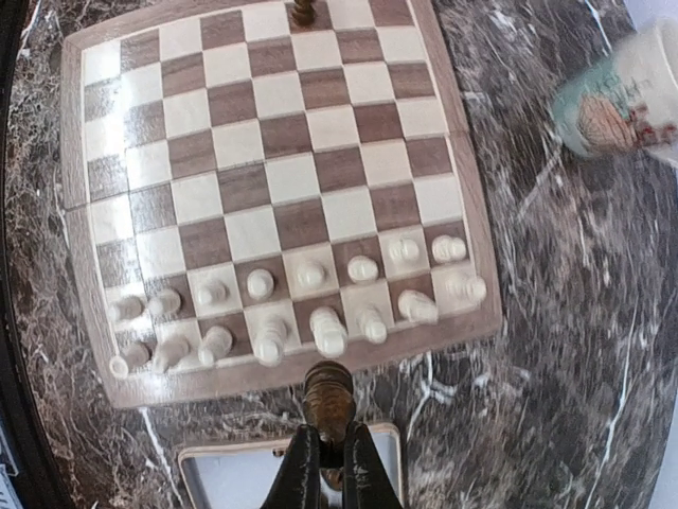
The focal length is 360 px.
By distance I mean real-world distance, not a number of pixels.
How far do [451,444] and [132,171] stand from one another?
31.7 centimetres

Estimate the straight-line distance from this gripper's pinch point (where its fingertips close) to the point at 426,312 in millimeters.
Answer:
117

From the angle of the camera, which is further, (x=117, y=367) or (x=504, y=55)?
(x=504, y=55)

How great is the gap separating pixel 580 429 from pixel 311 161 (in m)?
0.361

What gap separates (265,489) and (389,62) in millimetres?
334

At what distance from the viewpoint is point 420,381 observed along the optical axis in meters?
0.258

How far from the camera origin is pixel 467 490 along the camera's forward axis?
266mm

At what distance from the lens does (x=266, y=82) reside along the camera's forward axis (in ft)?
0.711

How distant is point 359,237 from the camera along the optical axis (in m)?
0.226

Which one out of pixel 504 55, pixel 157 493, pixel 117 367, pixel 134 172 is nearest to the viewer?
pixel 117 367

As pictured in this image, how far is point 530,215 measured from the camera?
268 millimetres

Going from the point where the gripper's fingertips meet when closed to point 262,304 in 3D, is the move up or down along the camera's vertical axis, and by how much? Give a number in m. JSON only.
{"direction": "up", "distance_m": 0.021}

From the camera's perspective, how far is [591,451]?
283 millimetres

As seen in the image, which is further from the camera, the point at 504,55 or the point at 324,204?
the point at 504,55

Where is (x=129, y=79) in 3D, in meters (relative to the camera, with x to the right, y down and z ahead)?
(-0.138, -0.122, 0.205)

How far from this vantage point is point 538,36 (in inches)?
10.64

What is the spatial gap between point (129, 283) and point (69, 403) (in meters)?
0.133

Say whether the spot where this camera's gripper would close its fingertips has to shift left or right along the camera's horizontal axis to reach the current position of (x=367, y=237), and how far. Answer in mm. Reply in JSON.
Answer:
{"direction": "right", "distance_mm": 23}

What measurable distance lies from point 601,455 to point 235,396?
0.396 meters

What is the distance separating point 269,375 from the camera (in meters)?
0.221

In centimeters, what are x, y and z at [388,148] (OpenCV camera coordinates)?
(3.8, -6.9, 22.7)

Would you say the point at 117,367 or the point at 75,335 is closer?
the point at 117,367

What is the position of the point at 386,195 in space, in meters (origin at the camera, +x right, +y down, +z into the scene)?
(0.036, -0.038, 0.228)

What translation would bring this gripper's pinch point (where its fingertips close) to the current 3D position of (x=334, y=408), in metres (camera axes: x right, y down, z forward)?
(0.001, -0.007, 0.007)

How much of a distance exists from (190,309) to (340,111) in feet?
0.518

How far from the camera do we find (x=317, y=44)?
22.0cm

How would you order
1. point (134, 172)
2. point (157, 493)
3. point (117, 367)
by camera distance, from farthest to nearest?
point (157, 493)
point (134, 172)
point (117, 367)
